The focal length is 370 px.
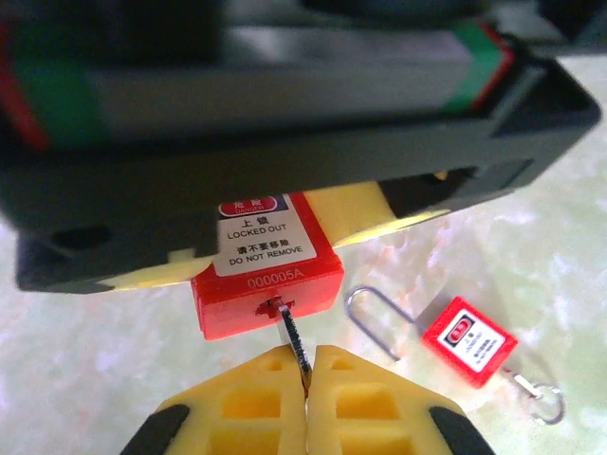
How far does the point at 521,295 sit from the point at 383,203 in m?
0.24

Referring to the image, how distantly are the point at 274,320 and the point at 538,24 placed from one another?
0.09m

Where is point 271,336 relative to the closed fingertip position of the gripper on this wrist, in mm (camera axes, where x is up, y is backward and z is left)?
(-54, -189, 25)

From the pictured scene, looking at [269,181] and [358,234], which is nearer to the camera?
[269,181]

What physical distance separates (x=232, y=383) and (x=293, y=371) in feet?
0.04

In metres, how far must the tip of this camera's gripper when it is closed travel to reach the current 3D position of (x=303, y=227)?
0.03

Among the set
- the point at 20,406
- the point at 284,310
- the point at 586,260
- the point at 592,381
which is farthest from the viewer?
the point at 20,406

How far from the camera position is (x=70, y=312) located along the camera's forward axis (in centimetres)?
33.4

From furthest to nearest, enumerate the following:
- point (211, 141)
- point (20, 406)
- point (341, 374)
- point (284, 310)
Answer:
point (20, 406) → point (284, 310) → point (341, 374) → point (211, 141)

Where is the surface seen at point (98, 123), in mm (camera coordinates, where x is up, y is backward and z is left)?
(7, -25, 14)

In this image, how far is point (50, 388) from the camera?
0.31 metres

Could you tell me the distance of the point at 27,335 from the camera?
33.4 cm

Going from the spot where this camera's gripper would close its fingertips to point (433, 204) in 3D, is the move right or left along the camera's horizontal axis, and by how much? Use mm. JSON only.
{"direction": "right", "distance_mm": 19}

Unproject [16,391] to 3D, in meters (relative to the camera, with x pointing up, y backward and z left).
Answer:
(-0.138, -0.312, 0.242)

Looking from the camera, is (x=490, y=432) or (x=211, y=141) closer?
(x=211, y=141)

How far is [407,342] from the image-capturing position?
0.26 meters

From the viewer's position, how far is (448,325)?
0.24m

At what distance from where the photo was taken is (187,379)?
285 mm

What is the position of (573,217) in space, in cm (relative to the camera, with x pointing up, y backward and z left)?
(0.7, -27.4, -20.0)

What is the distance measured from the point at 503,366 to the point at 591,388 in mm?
50

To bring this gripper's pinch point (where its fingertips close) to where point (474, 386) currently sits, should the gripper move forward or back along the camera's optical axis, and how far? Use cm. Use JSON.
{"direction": "forward", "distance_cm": 13.7}

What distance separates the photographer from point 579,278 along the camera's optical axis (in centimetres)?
25.5

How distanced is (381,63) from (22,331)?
1.374 ft

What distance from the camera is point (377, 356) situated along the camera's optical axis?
262 millimetres

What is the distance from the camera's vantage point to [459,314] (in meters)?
0.24

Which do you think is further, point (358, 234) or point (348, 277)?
point (348, 277)

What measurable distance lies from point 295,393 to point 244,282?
31 mm
